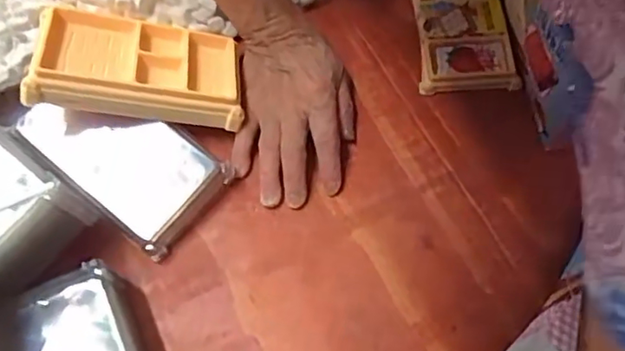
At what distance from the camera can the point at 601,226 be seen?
178 millimetres

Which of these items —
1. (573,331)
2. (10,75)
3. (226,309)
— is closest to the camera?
(573,331)

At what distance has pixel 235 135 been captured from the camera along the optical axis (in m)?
0.42

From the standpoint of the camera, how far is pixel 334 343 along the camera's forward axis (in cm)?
37.9

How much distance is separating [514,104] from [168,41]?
27.6 cm

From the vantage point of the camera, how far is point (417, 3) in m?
0.48

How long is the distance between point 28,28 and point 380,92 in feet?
0.88

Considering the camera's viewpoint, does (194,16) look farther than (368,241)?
Yes

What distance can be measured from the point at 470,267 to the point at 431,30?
0.19 meters

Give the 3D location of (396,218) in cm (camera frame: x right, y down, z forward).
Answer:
(6.1, 3.2, 41.4)

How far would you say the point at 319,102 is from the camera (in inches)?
16.30

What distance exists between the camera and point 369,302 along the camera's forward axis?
38.9 cm

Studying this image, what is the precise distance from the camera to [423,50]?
0.46 meters

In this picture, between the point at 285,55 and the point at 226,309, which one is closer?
the point at 226,309

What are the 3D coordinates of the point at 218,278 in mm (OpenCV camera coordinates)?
(-64, 71, 397)

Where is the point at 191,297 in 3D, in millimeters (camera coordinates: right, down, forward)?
(-81, 82, 391)

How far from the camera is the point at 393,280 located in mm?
395

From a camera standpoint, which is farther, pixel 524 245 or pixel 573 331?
pixel 524 245

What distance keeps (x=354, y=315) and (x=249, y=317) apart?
7.1cm

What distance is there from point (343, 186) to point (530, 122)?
0.530 ft

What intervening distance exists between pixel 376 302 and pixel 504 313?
88 millimetres

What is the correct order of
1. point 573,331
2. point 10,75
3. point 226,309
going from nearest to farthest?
point 573,331, point 226,309, point 10,75

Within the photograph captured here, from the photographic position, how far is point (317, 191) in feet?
1.38
